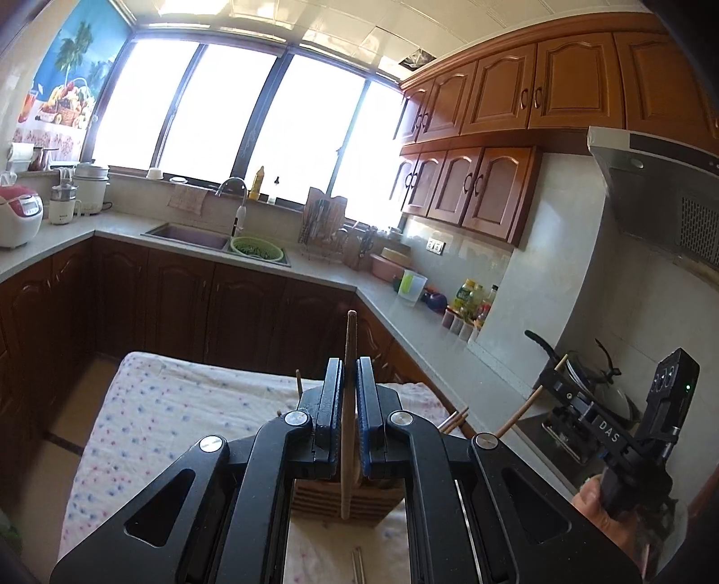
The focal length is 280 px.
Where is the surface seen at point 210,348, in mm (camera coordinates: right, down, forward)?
(-715, 282, 1321)

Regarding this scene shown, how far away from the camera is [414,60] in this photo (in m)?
1.283

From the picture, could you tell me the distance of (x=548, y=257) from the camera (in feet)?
2.556

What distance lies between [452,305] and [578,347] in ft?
2.702

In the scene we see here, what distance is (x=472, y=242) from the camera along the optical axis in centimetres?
145.2

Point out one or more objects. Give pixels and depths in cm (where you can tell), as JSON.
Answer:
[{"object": "white dotted cloth", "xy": [179, 404], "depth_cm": 42.1}, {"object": "slatted wooden utensil holder", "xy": [345, 506]}, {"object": "dark wooden chopstick", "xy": [348, 431]}]

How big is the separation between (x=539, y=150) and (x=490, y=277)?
690 millimetres

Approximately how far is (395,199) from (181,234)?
4.595ft

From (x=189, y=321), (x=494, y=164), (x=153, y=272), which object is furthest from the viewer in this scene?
(x=189, y=321)

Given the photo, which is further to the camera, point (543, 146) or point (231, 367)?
point (231, 367)

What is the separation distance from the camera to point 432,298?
4.850 feet

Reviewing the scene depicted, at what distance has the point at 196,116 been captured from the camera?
145.2 cm

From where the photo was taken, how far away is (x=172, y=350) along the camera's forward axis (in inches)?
49.46

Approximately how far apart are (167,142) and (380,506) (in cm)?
223.1

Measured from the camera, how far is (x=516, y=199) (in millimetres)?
883

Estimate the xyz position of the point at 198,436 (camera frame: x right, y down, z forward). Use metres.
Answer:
(-0.248, 0.238, 0.376)

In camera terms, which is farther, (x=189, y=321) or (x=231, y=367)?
(x=231, y=367)

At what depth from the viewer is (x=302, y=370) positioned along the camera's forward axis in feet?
5.018
